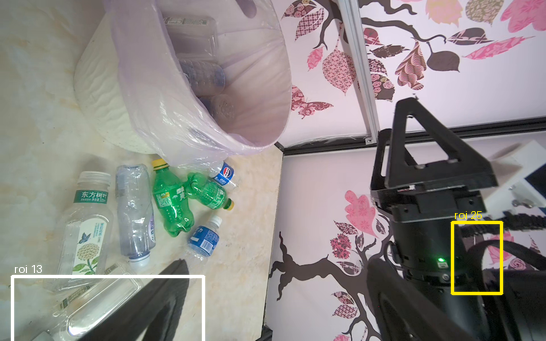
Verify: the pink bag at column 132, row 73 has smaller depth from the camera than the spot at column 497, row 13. Yes.
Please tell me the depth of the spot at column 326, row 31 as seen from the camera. 44.1 centimeters.
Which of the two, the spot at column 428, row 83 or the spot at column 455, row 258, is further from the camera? The spot at column 428, row 83.
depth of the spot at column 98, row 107 28.9 centimeters.
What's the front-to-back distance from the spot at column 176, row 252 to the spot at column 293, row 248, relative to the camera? 37.0 centimeters.
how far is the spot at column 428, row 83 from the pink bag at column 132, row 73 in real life 65.5 centimeters.
